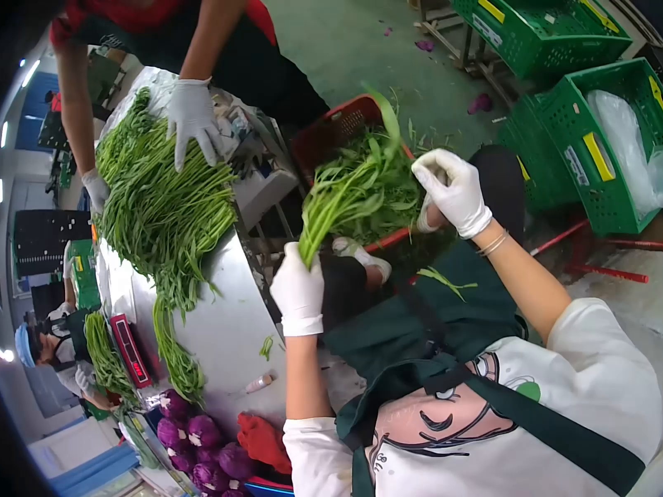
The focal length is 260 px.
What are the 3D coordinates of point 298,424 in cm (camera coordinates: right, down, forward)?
(-6.0, 27.2, 32.6)

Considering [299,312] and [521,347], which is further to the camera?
[299,312]

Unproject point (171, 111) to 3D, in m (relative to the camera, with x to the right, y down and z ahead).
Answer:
(-0.315, -0.258, 0.362)

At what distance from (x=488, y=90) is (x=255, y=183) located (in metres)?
1.217

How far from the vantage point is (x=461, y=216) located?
0.290 meters

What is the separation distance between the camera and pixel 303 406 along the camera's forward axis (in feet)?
1.104

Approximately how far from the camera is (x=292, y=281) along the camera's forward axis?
0.357m

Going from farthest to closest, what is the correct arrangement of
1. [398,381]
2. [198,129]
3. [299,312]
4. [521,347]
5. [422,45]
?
1. [422,45]
2. [198,129]
3. [299,312]
4. [398,381]
5. [521,347]

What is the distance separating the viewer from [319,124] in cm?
100.2

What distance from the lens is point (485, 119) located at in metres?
0.972

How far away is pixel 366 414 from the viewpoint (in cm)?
25.6

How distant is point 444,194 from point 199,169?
446mm

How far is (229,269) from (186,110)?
33.5cm

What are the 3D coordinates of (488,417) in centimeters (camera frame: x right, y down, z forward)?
(14.4, 16.2, 16.7)

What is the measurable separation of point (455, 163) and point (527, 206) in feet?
3.048

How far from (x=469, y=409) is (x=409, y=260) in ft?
3.251

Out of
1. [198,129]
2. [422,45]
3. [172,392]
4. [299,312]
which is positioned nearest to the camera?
[299,312]

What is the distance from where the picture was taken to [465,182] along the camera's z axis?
0.883 feet

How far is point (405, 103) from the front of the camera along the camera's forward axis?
44.07 inches

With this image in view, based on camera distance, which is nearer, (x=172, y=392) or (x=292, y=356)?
(x=292, y=356)

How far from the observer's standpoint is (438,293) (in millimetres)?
465

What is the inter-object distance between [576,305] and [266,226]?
3.914ft

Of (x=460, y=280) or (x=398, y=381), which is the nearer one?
(x=398, y=381)
